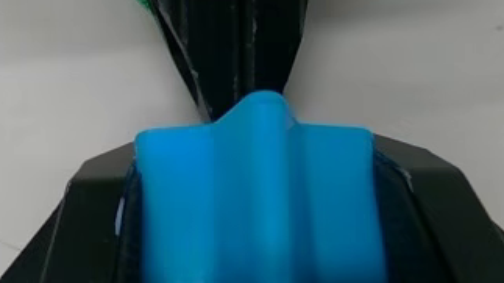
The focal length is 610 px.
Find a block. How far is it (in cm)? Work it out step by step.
Position in the image: (258, 233)
Opposite edges: (144, 230), (380, 217)
Size in the image = sqrt((380 - 144)^2 + (230 - 217)^2) = 236 px
Actual size ≈ 3.0 cm
Depth = focal length * actual size / size in the image = 610 * 3.0 / 236 = 7.8 cm
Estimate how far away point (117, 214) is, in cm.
7.1
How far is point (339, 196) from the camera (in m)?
0.078
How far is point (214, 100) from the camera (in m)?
0.091
